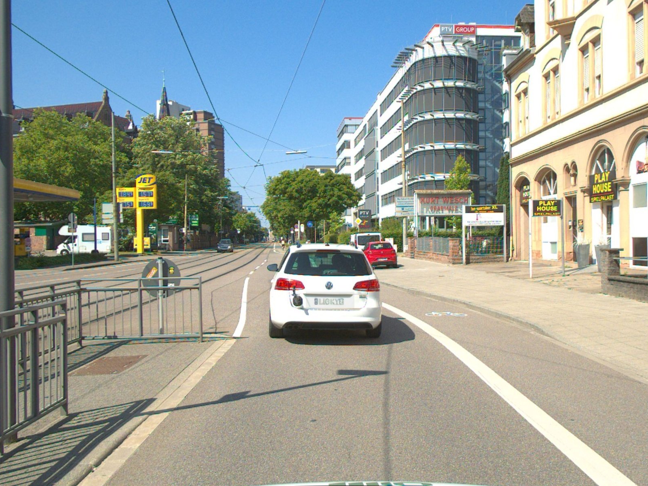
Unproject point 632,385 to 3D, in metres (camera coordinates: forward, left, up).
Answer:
(6.85, -3.27, -1.45)

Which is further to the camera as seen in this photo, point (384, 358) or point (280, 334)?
point (280, 334)

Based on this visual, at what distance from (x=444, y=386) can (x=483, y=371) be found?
922 millimetres

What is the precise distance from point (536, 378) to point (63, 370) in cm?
483

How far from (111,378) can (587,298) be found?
11.0m

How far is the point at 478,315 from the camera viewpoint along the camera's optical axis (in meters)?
13.4

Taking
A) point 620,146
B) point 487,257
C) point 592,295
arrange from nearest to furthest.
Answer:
point 592,295, point 620,146, point 487,257

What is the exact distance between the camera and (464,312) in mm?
14130

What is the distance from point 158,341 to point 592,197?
18.4m

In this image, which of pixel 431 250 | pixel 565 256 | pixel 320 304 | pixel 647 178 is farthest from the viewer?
pixel 431 250

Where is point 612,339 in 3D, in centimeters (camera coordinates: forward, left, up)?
(950, -424, -136)

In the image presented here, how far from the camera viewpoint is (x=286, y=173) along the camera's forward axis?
75.7 metres

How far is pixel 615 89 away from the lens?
68.9 ft

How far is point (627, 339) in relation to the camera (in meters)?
9.59

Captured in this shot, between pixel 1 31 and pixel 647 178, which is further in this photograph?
pixel 647 178

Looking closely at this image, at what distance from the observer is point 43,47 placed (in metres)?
5.60

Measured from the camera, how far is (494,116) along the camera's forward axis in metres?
73.1

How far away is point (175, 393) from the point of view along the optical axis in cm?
645

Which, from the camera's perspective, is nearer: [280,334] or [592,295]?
[280,334]

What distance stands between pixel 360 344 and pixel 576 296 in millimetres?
7702

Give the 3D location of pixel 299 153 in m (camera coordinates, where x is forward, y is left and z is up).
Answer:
(52.77, 2.00, 6.88)

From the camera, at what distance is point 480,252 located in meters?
34.5

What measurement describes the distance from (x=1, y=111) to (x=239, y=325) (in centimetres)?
716
